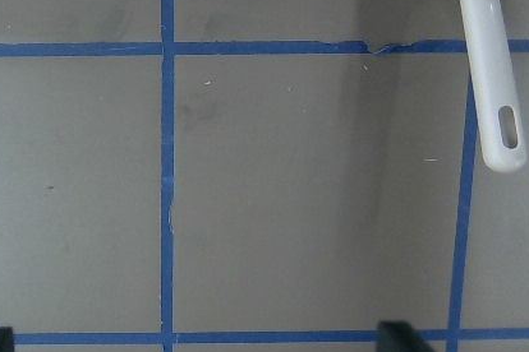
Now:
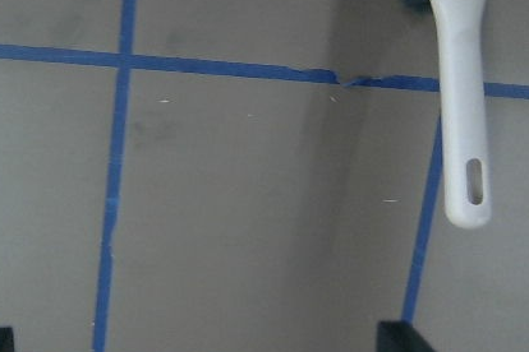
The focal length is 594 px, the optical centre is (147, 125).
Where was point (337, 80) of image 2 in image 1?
[369, 50]
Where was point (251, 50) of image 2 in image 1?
[284, 28]
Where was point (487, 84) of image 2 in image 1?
[513, 40]
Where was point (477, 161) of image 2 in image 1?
[508, 108]
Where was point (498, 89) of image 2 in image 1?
[525, 45]
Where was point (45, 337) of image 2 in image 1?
[115, 312]
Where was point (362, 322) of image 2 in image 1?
[415, 279]
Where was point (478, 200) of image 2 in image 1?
[514, 144]
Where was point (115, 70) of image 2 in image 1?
[160, 58]
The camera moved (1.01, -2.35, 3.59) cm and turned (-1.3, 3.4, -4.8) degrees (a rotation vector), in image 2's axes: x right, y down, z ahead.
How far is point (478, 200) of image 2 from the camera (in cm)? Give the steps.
In image 1: (514, 144)
Lens distortion: small
Corrected for the turn = (514, 144) rotated by (1.3, -3.4, 4.8) degrees = (464, 158)
Shift in y = 158 - 200 = -42 px
Pixels from centre = 158 - 125 = 33 px
Depth = (focal length * move down - pixels from centre * move ahead) / shift = (594 * (-2.35) - 33 * 3.59) / (-42) = (-1395.9 - 118.47) / (-42) = -1514.37 / (-42) = 36.1 cm
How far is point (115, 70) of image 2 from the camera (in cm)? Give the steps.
In image 1: (160, 58)
Lens distortion: small
Corrected for the turn = (160, 58) rotated by (1.3, -3.4, 4.8) degrees = (131, 44)
Shift in y = 44 - 70 = -26 px
Pixels from centre = 44 - 125 = -81 px
Depth = (focal length * move down - pixels from centre * move ahead) / shift = (594 * (-2.35) - (-81) * 3.59) / (-26) = (-1395.9 - (-290.79)) / (-26) = -1105.11 / (-26) = 42.5 cm
